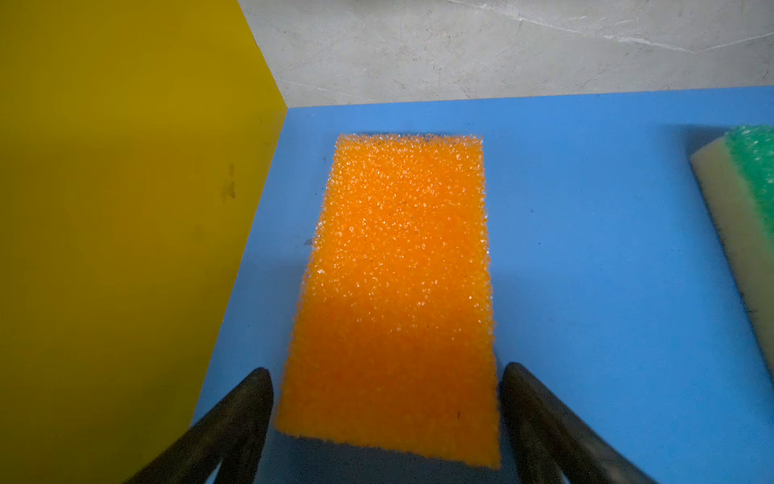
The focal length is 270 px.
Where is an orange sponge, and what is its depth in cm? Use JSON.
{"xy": [397, 272], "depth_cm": 10.1}
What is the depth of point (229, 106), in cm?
12.3
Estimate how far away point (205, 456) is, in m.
0.064
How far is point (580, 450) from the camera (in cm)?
6.0
